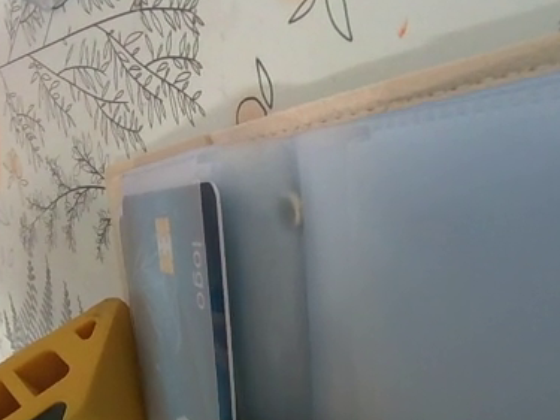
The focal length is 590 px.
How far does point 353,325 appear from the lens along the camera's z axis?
9.1cm

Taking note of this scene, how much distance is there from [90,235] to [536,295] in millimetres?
141

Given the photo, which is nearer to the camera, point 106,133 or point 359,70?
point 359,70

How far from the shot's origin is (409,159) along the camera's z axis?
0.082 metres

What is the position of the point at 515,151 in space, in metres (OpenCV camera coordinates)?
(0.027, -0.007, 0.071)

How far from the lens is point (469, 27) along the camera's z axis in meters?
0.076

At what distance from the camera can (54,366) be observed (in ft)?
0.430

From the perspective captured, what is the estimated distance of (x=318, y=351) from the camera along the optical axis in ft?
0.320

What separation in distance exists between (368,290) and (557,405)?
0.029 meters

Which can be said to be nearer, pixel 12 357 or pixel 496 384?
pixel 496 384

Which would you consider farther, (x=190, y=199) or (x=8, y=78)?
(x=8, y=78)

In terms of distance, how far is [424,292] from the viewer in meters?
0.081

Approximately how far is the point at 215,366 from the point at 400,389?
0.034 m

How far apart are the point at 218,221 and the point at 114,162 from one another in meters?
0.068

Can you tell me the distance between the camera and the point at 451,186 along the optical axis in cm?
7.7

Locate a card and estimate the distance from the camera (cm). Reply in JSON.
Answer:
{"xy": [181, 320], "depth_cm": 11.3}

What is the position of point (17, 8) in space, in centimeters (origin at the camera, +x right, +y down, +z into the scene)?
(-9.2, -7.0, 20.2)

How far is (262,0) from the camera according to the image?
0.105 metres
